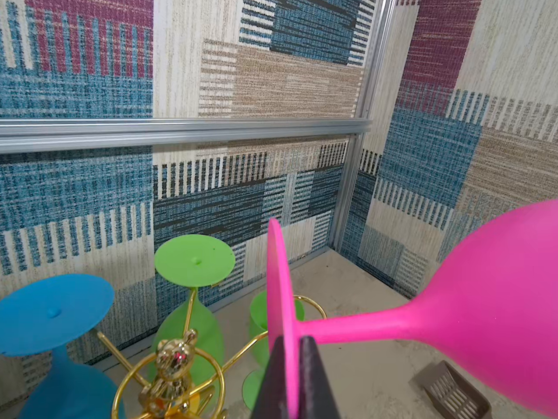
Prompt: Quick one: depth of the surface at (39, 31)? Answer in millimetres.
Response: about 331 mm

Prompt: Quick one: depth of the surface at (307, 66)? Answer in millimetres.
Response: about 614 mm

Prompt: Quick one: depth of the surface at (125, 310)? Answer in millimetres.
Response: about 567 mm

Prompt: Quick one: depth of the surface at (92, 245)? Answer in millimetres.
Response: about 485 mm

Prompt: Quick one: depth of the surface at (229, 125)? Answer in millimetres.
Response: about 483 mm

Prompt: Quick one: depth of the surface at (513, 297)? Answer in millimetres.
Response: about 95 mm

